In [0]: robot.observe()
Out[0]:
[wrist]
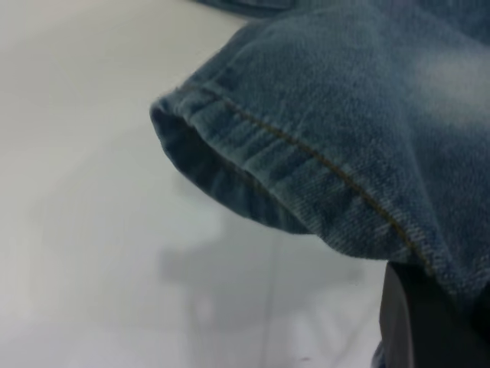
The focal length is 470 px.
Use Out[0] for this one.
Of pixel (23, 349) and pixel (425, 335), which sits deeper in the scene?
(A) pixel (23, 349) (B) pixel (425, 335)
(A) pixel (23, 349)
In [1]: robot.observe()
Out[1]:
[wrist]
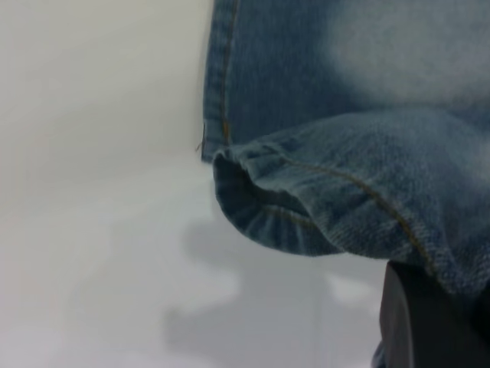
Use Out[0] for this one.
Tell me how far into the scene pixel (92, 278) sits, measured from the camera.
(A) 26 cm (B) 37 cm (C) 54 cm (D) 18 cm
(B) 37 cm
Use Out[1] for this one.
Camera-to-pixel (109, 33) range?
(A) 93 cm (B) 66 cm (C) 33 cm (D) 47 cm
(C) 33 cm
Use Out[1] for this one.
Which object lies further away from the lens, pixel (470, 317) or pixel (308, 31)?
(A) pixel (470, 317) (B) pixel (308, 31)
(B) pixel (308, 31)
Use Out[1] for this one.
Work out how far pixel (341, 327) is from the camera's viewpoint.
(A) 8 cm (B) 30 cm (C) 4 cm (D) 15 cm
(B) 30 cm
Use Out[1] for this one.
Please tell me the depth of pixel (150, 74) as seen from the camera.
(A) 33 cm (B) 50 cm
(A) 33 cm
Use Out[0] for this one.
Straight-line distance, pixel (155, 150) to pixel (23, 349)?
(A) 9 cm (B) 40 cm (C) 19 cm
(C) 19 cm
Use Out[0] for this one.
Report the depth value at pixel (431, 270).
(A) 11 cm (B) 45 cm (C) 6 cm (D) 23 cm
(A) 11 cm
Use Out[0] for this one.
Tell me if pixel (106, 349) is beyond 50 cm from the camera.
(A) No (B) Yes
(A) No
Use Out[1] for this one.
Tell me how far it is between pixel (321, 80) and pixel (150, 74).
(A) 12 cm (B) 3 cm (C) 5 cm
(A) 12 cm
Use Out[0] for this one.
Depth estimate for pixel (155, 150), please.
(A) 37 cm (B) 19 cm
(A) 37 cm
